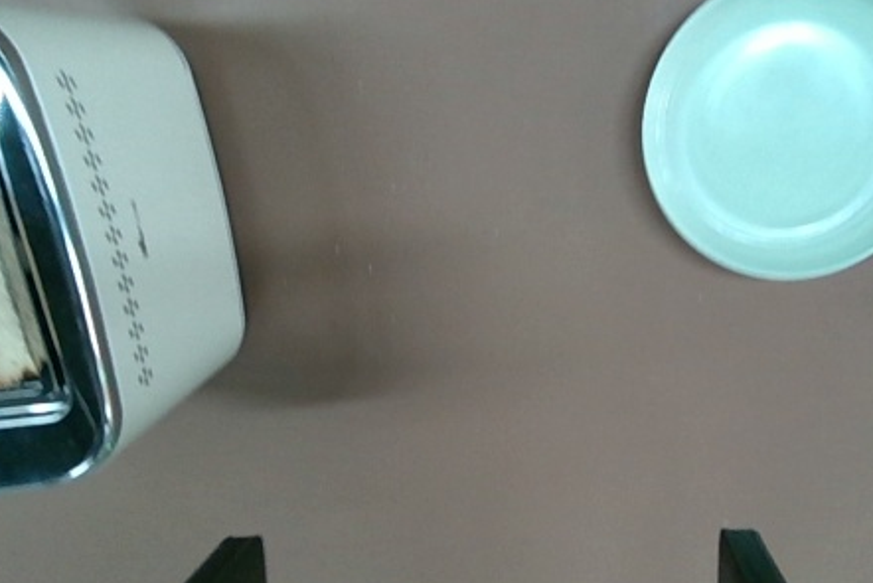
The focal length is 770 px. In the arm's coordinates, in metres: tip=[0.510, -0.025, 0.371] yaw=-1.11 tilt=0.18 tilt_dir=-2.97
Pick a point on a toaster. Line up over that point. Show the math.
Toaster: at (76, 307)
Going straight down, the gripper lands at: (557, 210)
Offset right in the picture ≈ -0.232 m
Offset up in the picture ≈ -0.011 m
Picture right, in the arm's axes = (cos(yaw), sin(yaw)) = (cos(-1.11), sin(-1.11)) = (0.445, -0.896)
Picture up, in the arm's axes = (-sin(yaw), cos(yaw)) = (0.896, 0.445)
Move = offset right * picture right + offset up * picture up = -0.232 * (0.445, -0.896) + (-0.011) * (0.896, 0.445) = (-0.113, 0.203) m
Target = tip + move = (0.510, -0.025) + (-0.113, 0.203) = (0.397, 0.178) m
Length of the move = sqrt((-0.113)^2 + 0.203^2) = 0.232 m
Already lined up (within 0.02 m)? 0.232 >= 0.02, so no
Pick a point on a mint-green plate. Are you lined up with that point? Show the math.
Mint-green plate: at (800, 93)
Going straight down, the gripper lands at: (557, 210)
Offset right in the picture ≈ 0.161 m
Offset up in the picture ≈ 0.077 m
Picture right, in the arm's axes = (cos(yaw), sin(yaw)) = (cos(-1.11), sin(-1.11)) = (0.445, -0.896)
Picture up, in the arm's axes = (-sin(yaw), cos(yaw)) = (0.896, 0.445)
Move = offset right * picture right + offset up * picture up = 0.161 * (0.445, -0.896) + 0.077 * (0.896, 0.445) = (0.141, -0.110) m
Target = tip + move = (0.510, -0.025) + (0.141, -0.110) = (0.651, -0.135) m
Length of the move = sqrt(0.141^2 + (-0.110)^2) = 0.179 m
Lined up (within 0.02 m)? 0.179 >= 0.02, so no
